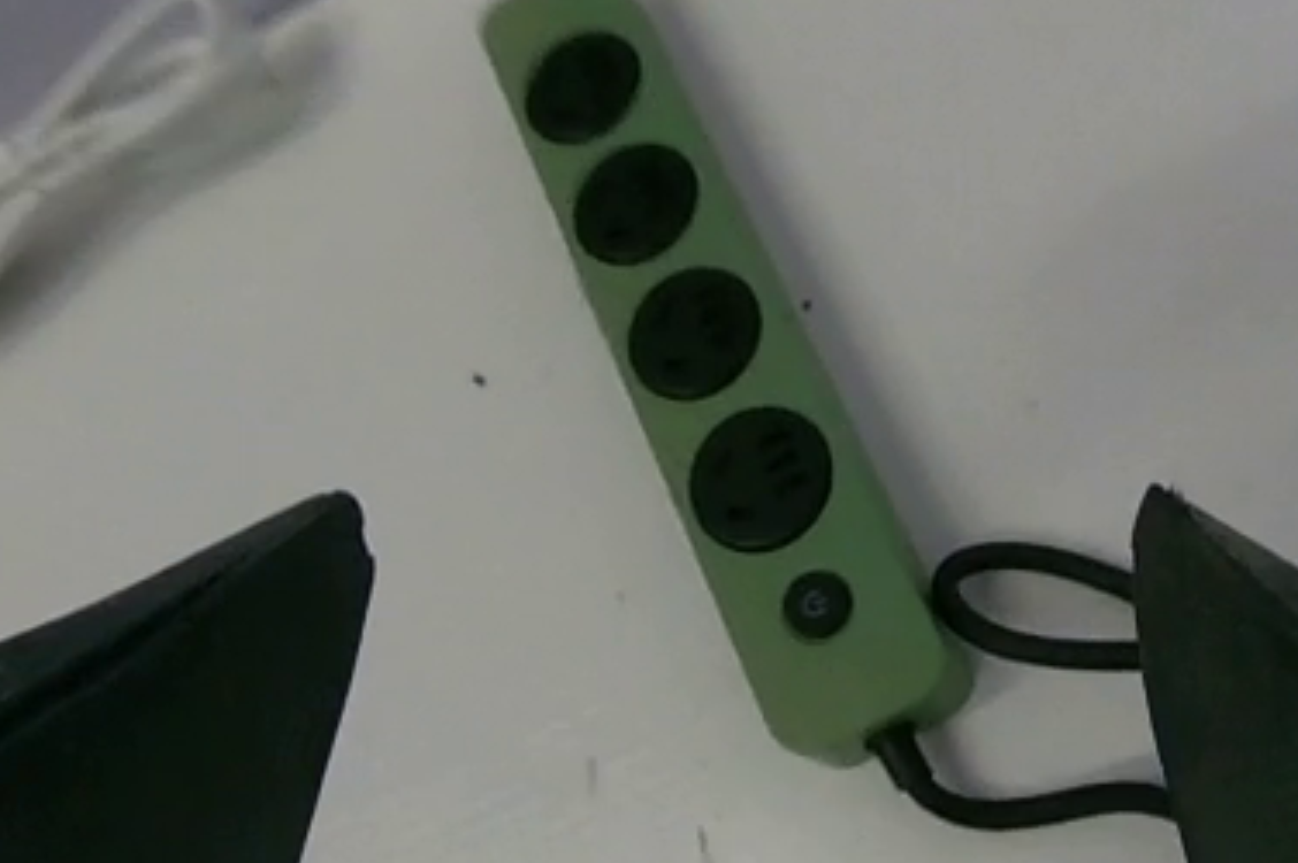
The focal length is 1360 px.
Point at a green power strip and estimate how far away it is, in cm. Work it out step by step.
Position in the image: (799, 540)
Edges: (634, 399), (796, 321)
Span in pixels = sqrt((796 - 634)^2 + (399 - 321)^2) = 180 px
Physical span: about 4.6 cm
Depth = focal length * physical span / span in pixels = 1360 * 4.6 / 180 = 34.8 cm
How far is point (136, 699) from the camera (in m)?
0.10
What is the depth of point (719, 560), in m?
0.33
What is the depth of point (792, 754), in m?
0.33
